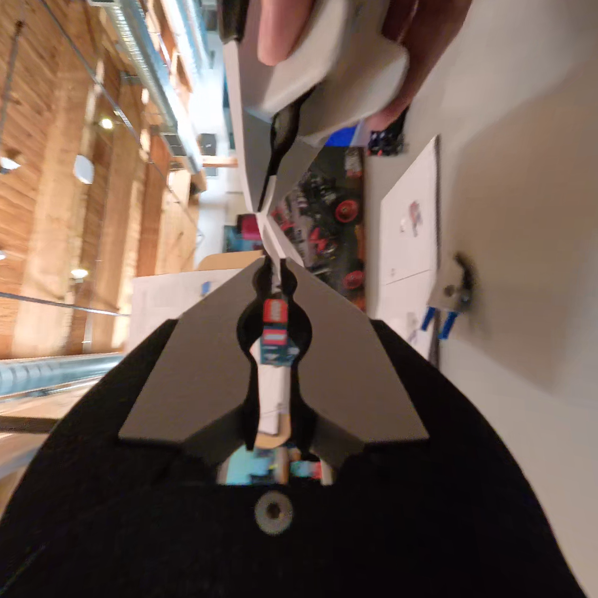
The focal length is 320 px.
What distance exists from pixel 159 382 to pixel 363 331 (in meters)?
0.057

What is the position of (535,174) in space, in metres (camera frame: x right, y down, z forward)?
(0.106, -0.057, 0.152)

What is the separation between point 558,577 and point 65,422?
8.9cm

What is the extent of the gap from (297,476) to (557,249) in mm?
2283

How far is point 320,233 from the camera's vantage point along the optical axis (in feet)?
1.434

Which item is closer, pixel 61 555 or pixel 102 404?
pixel 61 555

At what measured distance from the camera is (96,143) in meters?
4.166

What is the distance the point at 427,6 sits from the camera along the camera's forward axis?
12.2 centimetres

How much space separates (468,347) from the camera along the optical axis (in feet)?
0.649

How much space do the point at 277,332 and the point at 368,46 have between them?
339 mm

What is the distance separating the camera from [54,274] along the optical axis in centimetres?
314.1

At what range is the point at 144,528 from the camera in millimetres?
47

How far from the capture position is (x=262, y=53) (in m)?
0.112

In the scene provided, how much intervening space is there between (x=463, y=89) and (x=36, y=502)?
277mm

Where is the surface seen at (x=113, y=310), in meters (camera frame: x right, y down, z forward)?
(-2.705, 0.164, 4.413)

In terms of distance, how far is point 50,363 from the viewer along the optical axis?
2.470 metres

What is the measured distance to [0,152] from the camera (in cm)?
271.3

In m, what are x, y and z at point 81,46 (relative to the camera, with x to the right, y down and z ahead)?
(-2.537, -2.930, 3.457)

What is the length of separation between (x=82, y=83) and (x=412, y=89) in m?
4.756
